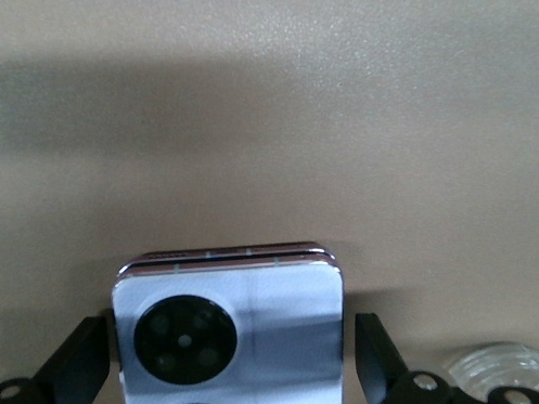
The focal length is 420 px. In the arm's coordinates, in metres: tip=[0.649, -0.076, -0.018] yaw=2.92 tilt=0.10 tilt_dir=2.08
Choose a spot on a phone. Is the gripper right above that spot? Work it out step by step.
Phone: at (229, 330)
Going straight down, the gripper lands at: (232, 322)
Offset right in the picture ≈ -0.001 m
Offset up in the picture ≈ 0.014 m
Picture right, in the arm's axes = (cos(yaw), sin(yaw)) = (cos(2.92), sin(2.92)) = (-0.976, 0.220)
Picture up, in the arm's axes = (-sin(yaw), cos(yaw)) = (-0.220, -0.976)
Move = offset right × picture right + offset up × picture up = -0.001 × (-0.976, 0.220) + 0.014 × (-0.220, -0.976) = (-0.002, -0.014) m
Target = tip + move = (0.649, -0.076) + (-0.002, -0.014) = (0.647, -0.090) m
Length of the move = √((-0.002)² + (-0.014)²) = 0.014 m
Lined up (within 0.02 m)? 0.014 < 0.02, so yes
